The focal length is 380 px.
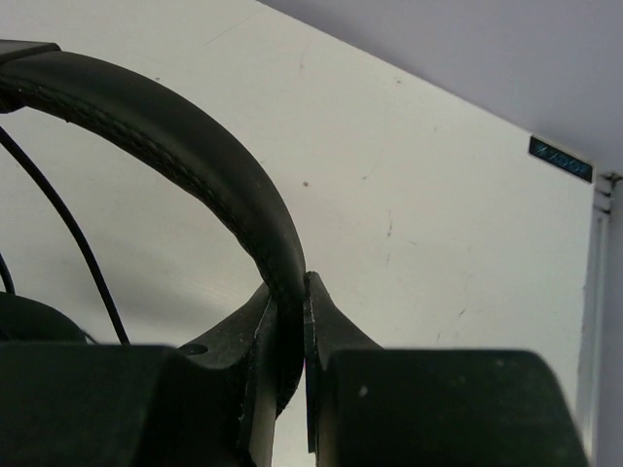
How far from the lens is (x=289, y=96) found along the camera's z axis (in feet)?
1.534

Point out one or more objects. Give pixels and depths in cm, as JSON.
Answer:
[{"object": "headband", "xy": [196, 146], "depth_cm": 8.8}]

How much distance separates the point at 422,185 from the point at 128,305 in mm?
360

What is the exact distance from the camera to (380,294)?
42.5 centimetres

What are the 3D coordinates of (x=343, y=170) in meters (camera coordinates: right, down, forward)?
(0.037, -0.082, 0.456)

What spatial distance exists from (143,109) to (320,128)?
398 mm

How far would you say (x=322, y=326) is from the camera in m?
0.088

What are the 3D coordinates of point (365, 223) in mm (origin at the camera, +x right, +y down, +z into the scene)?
(63, -19, 445)

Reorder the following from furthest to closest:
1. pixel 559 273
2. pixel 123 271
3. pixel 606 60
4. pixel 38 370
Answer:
pixel 559 273 > pixel 606 60 > pixel 123 271 > pixel 38 370

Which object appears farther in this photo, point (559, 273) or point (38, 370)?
point (559, 273)

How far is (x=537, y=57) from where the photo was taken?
17.48 inches

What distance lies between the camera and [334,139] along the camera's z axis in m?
0.465

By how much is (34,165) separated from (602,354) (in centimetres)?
70.6

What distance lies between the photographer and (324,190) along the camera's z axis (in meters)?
0.444

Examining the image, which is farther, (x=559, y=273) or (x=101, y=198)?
(x=559, y=273)

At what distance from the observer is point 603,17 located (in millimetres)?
385

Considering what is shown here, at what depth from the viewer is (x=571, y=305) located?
0.479 metres

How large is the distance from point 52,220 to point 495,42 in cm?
52.3
